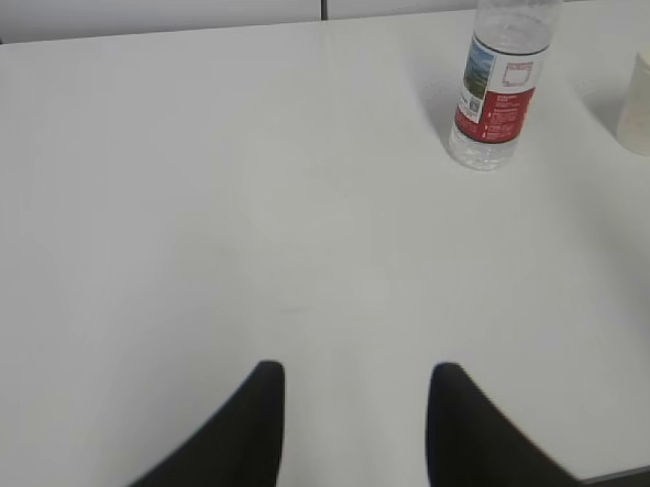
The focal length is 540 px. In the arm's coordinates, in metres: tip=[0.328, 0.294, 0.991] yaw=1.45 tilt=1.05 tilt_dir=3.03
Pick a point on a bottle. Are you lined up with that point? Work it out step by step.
Bottle: pixel (496, 91)
Spot straight below the gripper: below the image
Error right in the image: about 0.107 m
Error up in the image: about 0.313 m
Image right, in the arm's axes = (cos(yaw), sin(yaw)) = (cos(1.45), sin(1.45)) = (0.121, 0.993)
Image up, in the arm's axes = (-sin(yaw), cos(yaw)) = (-0.993, 0.121)
Move = error right * image right + error up * image up = 0.107 * (0.121, 0.993) + 0.313 * (-0.993, 0.121) = (-0.298, 0.144) m
Target = tip + move = (0.328, 0.294) + (-0.298, 0.144) = (0.030, 0.438) m
Distance to move = sqrt((-0.298)^2 + 0.144^2) = 0.331 m
Lined up (within 0.02 m)? 0.331 >= 0.02, so no
